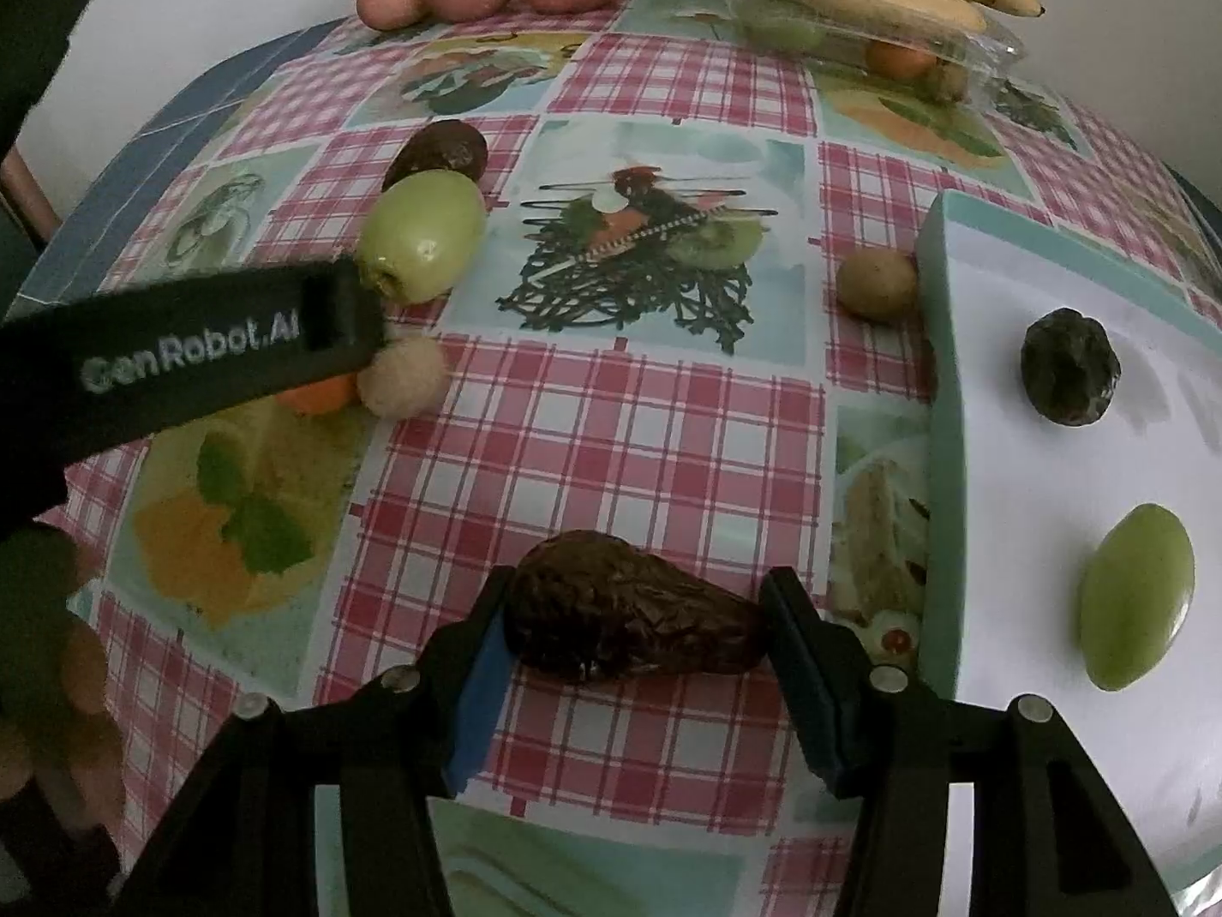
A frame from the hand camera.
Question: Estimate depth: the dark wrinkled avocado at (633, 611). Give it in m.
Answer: 0.100

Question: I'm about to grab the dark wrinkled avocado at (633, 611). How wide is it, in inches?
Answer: 1.1

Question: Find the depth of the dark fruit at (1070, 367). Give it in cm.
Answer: 11.8

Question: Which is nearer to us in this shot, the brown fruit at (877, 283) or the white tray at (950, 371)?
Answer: white tray

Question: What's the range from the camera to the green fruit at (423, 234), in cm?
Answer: 13.9

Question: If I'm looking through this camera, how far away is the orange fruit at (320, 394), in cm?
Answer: 13.2

